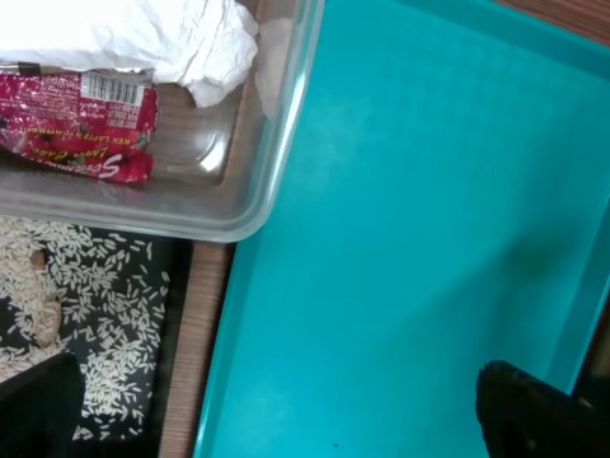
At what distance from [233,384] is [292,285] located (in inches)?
3.25

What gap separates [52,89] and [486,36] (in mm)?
278

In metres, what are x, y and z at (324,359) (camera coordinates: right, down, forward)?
(0.014, 0.096, 0.305)

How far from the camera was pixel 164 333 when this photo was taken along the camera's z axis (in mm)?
271

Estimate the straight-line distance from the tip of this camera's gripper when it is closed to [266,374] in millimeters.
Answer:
213

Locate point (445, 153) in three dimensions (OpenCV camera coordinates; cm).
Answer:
(10.0, -5.4, 30.0)

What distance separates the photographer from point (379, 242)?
0.980ft

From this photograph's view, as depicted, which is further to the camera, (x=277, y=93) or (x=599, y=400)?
(x=599, y=400)

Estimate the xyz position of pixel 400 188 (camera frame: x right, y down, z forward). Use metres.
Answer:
(0.067, -0.028, 0.296)

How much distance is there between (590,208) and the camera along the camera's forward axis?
34.2 cm

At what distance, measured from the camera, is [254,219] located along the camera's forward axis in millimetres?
175

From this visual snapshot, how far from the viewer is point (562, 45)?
300 millimetres

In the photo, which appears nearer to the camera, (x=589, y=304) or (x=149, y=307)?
(x=149, y=307)

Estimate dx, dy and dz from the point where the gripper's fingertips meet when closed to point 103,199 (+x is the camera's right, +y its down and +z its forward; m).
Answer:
(-0.082, -0.047, 0.080)

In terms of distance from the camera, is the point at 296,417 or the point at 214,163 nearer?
the point at 214,163

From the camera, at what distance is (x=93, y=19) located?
20.5 centimetres

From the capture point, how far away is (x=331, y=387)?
311 mm

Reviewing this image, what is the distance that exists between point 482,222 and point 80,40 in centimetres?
28.9

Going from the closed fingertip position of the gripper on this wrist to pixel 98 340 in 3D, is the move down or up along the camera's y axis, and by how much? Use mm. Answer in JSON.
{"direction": "down", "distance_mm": 38}

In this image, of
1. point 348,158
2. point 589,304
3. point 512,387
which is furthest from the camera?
point 589,304

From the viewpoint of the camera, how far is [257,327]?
0.937 ft

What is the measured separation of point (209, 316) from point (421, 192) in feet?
0.564

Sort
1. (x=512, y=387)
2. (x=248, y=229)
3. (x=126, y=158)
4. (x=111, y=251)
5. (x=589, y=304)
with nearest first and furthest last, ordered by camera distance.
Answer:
(x=512, y=387)
(x=248, y=229)
(x=126, y=158)
(x=111, y=251)
(x=589, y=304)

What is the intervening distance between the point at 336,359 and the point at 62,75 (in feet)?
0.830

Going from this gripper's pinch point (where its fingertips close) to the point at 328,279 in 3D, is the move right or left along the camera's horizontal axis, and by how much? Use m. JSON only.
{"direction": "right", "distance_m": 0.022}

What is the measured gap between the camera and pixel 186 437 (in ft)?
0.936

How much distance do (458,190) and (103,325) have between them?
26.2 cm
